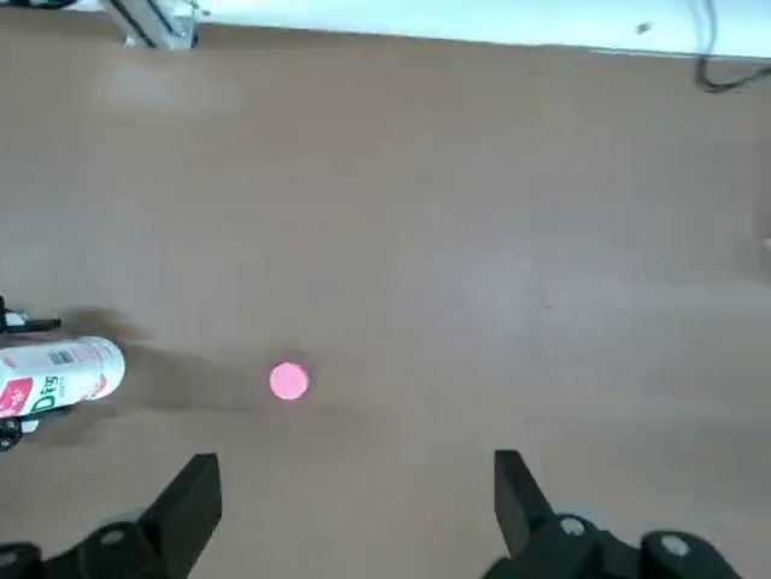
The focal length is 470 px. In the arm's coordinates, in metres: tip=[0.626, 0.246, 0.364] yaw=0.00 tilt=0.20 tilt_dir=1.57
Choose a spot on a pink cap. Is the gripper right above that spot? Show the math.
Pink cap: pixel (290, 380)
Spot straight below the gripper: (381, 367)
Error right in the picture ≈ -0.097 m
Error up in the picture ≈ -0.012 m
Picture right, in the arm's axes = (cos(yaw), sin(yaw)) = (cos(0.00), sin(0.00)) = (1.000, 0.000)
Picture up, in the arm's axes = (-sin(yaw), cos(yaw)) = (0.000, 1.000)
Move = error right × picture right + error up × picture up = -0.097 × (1.000, 0.000) + (-0.012) × (0.000, 1.000) = (-0.097, -0.012) m
New position = tip + move = (0.626, 0.246) + (-0.097, -0.012) = (0.529, 0.234) m
Distance to move = √((-0.097)² + (-0.012)²) = 0.098 m
Lined up (within 0.02 m)? 0.098 ≥ 0.02, so no
